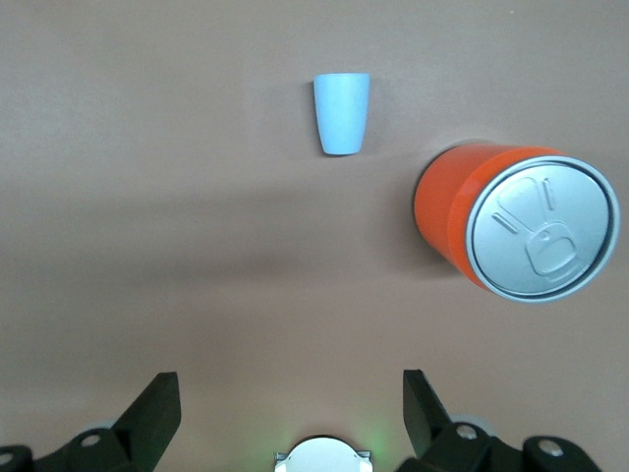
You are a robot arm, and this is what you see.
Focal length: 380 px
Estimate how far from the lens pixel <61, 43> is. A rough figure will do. 55 centimetres
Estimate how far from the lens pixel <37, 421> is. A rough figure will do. 72 centimetres
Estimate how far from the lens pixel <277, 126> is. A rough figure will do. 58 centimetres
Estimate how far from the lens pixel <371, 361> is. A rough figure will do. 68 centimetres
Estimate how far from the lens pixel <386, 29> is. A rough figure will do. 54 centimetres
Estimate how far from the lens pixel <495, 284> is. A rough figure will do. 42 centimetres
